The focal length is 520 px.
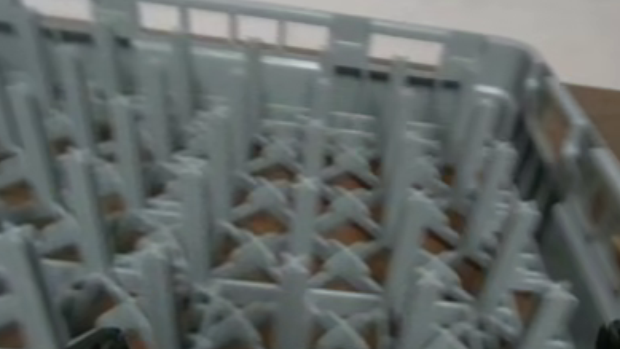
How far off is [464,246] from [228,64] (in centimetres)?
24.7

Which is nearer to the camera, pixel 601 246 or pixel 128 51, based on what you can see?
pixel 601 246

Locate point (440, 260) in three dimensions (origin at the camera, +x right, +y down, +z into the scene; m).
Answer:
(0.077, 0.051, 0.299)

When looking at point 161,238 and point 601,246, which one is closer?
point 601,246

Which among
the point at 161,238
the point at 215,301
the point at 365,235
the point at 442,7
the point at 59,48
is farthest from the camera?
the point at 442,7

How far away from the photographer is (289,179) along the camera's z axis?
382 mm

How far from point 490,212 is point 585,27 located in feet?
1.193

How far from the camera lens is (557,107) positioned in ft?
1.067

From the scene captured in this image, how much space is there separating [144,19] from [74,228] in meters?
0.242

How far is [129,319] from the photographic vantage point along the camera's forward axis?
0.859 feet

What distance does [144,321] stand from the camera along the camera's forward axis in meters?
0.260

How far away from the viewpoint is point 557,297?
0.634ft

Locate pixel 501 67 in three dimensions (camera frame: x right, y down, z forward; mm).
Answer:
(156, -87, 409)

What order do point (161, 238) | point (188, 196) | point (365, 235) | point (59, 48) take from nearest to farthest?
point (188, 196), point (161, 238), point (365, 235), point (59, 48)

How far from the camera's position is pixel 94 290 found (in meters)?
0.282

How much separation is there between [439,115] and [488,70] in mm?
55

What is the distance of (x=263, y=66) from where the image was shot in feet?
1.449

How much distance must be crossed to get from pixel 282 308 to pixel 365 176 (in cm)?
18.6

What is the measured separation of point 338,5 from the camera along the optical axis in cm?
56.5

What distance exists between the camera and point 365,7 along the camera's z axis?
563 millimetres

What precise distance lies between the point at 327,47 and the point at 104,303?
0.844 ft

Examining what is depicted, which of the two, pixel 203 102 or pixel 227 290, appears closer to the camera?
pixel 227 290

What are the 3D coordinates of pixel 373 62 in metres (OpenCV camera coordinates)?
(0.054, -0.094, 0.433)
